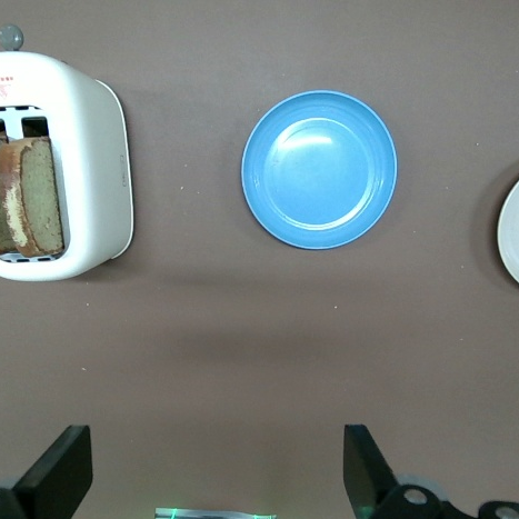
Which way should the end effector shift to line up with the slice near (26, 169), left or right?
Left.
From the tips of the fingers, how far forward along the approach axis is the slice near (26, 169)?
0.208 metres.
